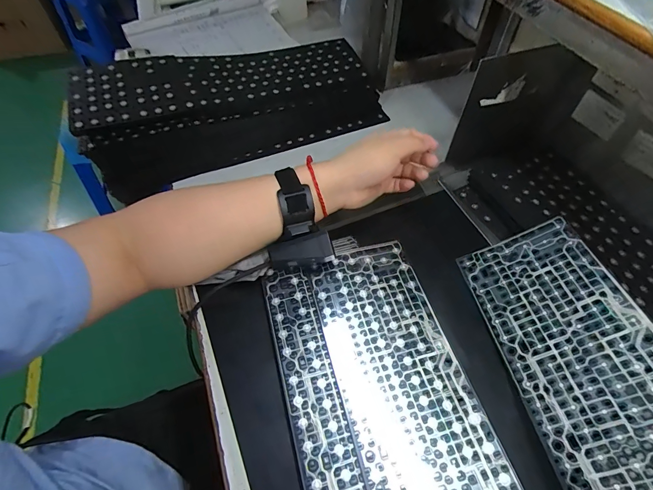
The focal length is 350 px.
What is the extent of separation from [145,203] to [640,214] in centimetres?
60.0

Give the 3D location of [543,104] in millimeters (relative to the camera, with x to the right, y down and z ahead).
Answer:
(283, -183, 457)

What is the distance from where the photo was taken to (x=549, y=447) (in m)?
0.29

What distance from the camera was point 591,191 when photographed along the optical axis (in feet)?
1.53

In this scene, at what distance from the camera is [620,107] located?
41.2 cm

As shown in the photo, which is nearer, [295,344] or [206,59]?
[295,344]

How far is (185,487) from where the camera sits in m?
0.48

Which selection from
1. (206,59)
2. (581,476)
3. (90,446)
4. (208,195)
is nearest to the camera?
(581,476)

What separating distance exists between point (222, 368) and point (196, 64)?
0.46m

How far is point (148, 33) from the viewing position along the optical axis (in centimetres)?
67.8

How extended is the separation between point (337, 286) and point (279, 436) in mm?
158

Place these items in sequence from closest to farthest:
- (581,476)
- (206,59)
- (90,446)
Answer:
(581,476) → (90,446) → (206,59)

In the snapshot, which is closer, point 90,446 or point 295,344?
point 295,344

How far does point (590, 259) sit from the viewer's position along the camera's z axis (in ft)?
1.15

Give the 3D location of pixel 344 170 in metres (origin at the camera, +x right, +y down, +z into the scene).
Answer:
(0.020, -0.080, 0.378)

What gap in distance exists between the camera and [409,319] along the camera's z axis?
1.221ft

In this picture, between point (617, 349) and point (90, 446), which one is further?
point (90, 446)

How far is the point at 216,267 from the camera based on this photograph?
394mm

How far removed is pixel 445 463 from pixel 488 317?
0.505 feet

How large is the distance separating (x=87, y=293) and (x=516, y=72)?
1.641ft

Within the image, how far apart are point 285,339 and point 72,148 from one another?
114.7 centimetres

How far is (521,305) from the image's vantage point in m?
0.37

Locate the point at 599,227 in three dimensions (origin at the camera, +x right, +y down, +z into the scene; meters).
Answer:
(0.333, -0.021, 0.427)
